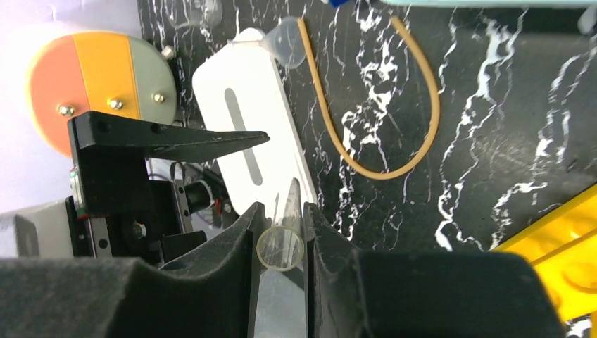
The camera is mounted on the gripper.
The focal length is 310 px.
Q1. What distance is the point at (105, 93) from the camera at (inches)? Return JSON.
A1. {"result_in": 21}

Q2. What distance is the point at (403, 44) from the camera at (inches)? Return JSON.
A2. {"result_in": 12}

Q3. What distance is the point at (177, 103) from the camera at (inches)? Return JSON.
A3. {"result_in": 26}

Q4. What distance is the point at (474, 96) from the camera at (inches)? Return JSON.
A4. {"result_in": 11}

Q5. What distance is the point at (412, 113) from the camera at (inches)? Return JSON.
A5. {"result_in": 13}

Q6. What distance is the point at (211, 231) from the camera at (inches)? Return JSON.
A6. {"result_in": 29}

